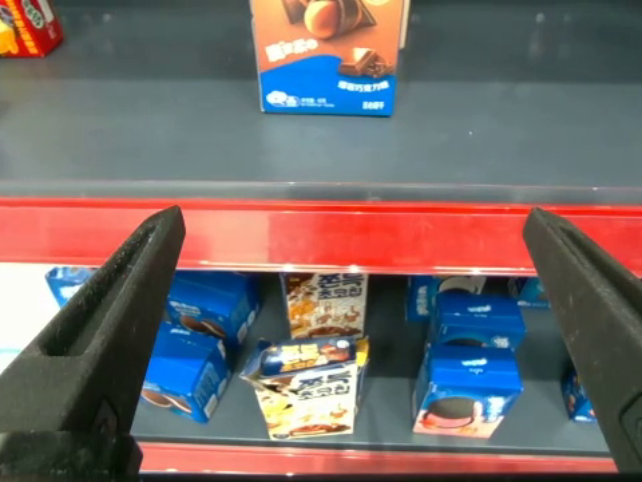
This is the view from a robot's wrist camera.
more distant of the spot at pixel (211, 208) / the spot at pixel (611, 111)	the spot at pixel (611, 111)
more distant of the spot at pixel (292, 364) / the spot at pixel (205, 133)	the spot at pixel (292, 364)
more distant of the spot at pixel (240, 102) / the spot at pixel (430, 340)	the spot at pixel (430, 340)
camera depth of the spot at pixel (261, 217)	22.7 centimeters
the spot at pixel (430, 340) to the spot at pixel (611, 111) straight line	32.3 centimeters
